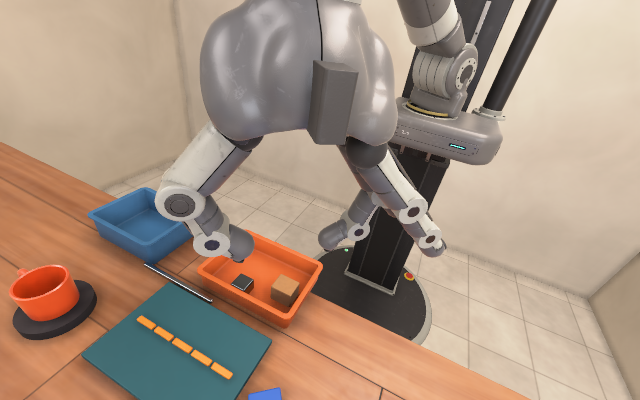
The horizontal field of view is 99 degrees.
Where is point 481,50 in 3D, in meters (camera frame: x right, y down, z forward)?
(0.422, -0.391, 0.720)

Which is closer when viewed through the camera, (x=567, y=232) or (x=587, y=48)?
(x=587, y=48)

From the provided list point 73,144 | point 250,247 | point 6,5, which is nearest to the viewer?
point 250,247

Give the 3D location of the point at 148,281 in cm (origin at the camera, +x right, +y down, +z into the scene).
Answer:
(-34.2, 16.2, 54.9)

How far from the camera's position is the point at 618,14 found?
1148 mm

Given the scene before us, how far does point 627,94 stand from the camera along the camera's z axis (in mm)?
1245

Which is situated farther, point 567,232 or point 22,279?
point 567,232

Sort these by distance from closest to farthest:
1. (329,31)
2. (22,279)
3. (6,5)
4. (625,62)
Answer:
(329,31) → (22,279) → (625,62) → (6,5)

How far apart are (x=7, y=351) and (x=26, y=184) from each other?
526 mm

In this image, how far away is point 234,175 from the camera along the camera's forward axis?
2399 millimetres

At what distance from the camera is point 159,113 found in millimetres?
2193

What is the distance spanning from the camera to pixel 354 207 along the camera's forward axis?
0.767ft

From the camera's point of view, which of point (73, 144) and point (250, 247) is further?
point (73, 144)

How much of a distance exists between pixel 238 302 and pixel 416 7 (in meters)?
0.64

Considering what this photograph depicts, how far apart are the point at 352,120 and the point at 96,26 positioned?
223.9 centimetres

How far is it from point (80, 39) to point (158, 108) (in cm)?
62.8

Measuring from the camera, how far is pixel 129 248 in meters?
0.59

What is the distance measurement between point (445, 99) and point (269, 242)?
1.828 ft

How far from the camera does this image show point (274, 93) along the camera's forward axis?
0.13m

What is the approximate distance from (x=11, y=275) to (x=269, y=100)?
0.71 m

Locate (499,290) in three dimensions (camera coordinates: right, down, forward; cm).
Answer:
(111.4, 56.1, 170.9)

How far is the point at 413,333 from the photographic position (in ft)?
3.62

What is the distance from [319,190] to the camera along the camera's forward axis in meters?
2.23
